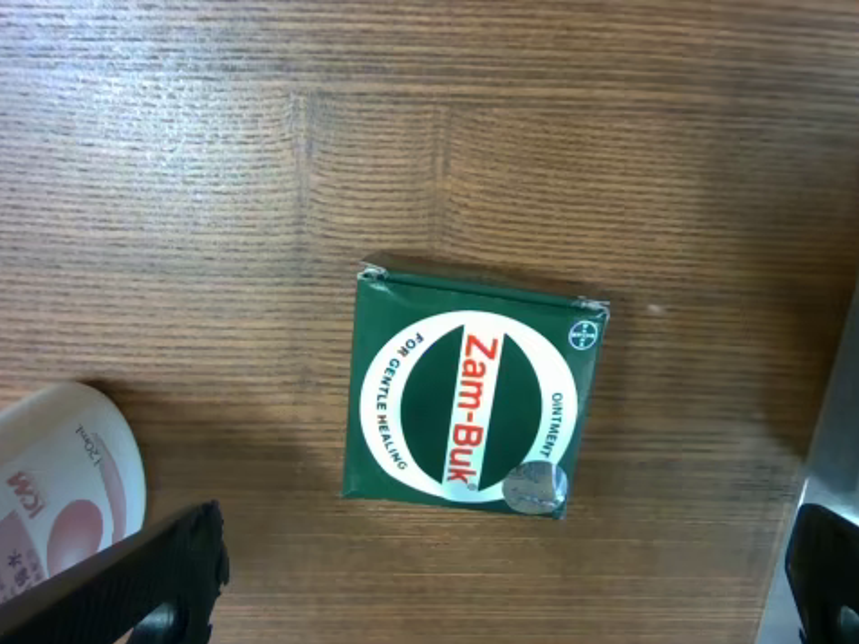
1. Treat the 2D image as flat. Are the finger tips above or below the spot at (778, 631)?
Above
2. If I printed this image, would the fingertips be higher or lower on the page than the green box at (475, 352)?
Lower
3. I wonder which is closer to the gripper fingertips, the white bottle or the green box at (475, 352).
The green box
